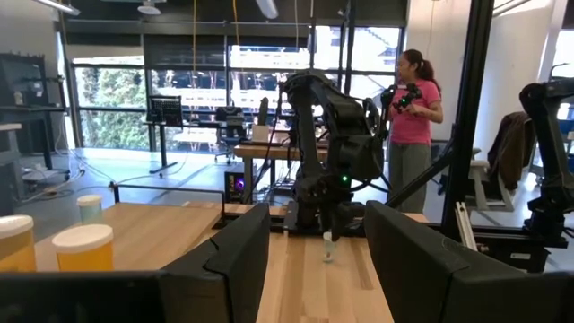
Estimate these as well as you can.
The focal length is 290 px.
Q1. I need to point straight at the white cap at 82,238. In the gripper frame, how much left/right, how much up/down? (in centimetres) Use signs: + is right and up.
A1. [-19.4, -9.3]

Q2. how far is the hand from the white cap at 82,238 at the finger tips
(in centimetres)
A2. 24.7

